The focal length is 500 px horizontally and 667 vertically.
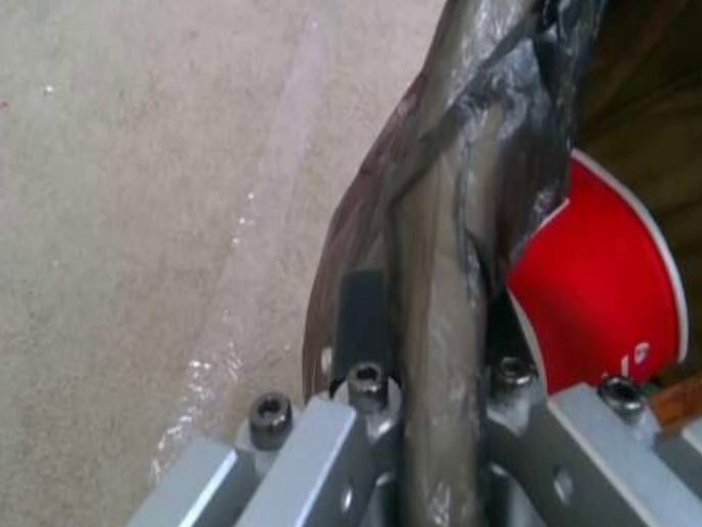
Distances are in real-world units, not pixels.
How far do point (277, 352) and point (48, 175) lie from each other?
0.27m

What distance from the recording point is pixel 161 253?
469 mm

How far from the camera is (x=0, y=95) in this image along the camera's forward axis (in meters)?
0.54

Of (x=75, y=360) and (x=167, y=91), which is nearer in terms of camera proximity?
(x=75, y=360)

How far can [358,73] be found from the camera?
0.63 m

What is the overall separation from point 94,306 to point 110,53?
0.889 ft

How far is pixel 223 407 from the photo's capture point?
1.349 ft

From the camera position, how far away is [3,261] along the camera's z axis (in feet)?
1.47

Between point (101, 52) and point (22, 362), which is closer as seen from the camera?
point (22, 362)

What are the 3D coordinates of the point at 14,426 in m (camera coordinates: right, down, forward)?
(-0.253, 0.092, 0.385)

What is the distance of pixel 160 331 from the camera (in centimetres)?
43.5

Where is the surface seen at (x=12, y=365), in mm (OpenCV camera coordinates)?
(-269, 61, 407)

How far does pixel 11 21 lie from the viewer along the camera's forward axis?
602 millimetres

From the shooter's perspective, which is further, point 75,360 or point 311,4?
point 311,4

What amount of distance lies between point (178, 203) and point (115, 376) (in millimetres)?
143

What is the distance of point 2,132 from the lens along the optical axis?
20.43 inches

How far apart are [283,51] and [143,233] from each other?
0.856ft

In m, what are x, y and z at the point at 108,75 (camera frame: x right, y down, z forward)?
(-0.278, -0.162, 0.574)

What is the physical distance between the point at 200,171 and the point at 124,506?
0.25 metres

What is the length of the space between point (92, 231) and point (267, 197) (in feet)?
0.54

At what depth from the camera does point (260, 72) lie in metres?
0.60
